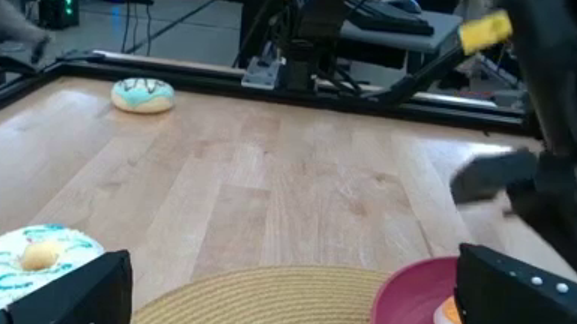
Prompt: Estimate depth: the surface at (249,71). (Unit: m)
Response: around 0.772 meters

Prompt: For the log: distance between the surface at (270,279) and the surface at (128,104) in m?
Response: around 0.367 meters

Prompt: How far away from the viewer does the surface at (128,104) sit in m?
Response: around 0.620 meters

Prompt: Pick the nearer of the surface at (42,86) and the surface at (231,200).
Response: the surface at (231,200)

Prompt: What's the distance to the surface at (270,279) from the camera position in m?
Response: around 0.356 meters

